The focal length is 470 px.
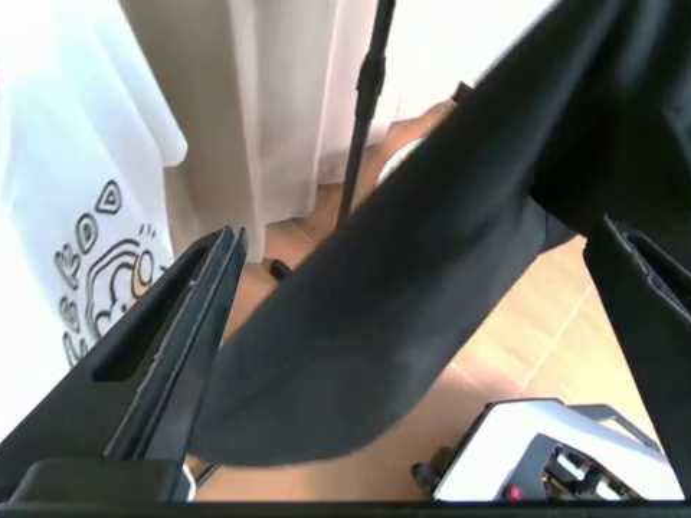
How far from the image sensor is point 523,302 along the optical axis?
1.400 meters

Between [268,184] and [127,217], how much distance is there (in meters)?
0.695

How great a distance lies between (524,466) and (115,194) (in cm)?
90.6

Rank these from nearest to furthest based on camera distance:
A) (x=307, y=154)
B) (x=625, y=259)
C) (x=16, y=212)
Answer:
(x=625, y=259)
(x=16, y=212)
(x=307, y=154)

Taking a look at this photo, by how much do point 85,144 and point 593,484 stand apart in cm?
110.7

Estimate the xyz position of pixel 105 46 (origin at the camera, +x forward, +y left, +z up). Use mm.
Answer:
(433, 211, 188)

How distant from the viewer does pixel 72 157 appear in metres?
0.381

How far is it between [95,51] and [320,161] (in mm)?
890

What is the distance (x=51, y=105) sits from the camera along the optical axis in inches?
13.79

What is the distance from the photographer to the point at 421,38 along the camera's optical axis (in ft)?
4.029

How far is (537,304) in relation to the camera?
140.3 centimetres

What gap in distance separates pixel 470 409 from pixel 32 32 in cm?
117.5

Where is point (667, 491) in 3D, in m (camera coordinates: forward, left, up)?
(0.902, -0.650, -0.471)

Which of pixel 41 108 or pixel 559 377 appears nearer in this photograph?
pixel 41 108

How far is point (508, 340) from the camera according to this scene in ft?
4.378

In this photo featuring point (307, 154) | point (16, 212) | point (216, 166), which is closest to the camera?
point (16, 212)

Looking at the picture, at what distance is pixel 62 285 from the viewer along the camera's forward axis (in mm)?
379

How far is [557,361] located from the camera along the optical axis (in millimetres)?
1316

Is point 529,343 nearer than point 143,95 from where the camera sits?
No

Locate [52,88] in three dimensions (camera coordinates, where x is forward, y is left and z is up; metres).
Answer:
(0.353, 0.209, 0.122)

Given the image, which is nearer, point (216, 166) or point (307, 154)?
point (216, 166)

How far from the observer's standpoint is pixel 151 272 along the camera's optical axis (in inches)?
21.73

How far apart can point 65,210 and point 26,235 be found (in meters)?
0.057
